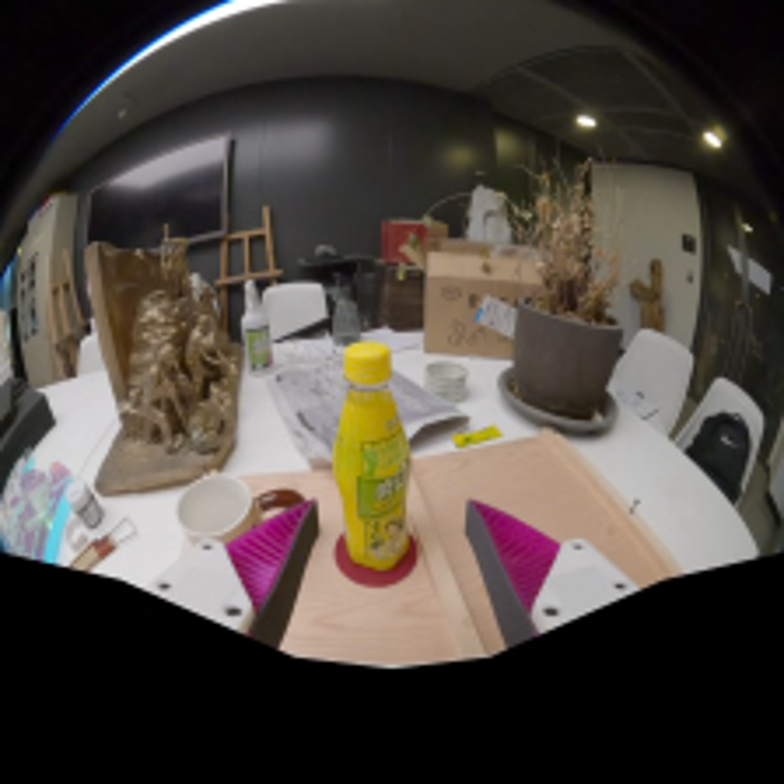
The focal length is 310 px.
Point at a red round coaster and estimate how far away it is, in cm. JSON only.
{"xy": [400, 568], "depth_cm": 28.2}
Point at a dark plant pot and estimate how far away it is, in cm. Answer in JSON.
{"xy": [561, 365], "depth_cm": 46.5}
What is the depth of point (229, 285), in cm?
198.3
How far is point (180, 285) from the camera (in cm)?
51.3
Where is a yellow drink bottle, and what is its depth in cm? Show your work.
Location: (372, 446)
Edge pixels: (334, 456), (407, 456)
Size in pixels = 407 - 334 = 73 px
Physical size ~ 5.4 cm
Distance from the camera = focal length * physical size / size in pixels = 310 * 5.4 / 73 = 22.9 cm
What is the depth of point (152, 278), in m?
0.512
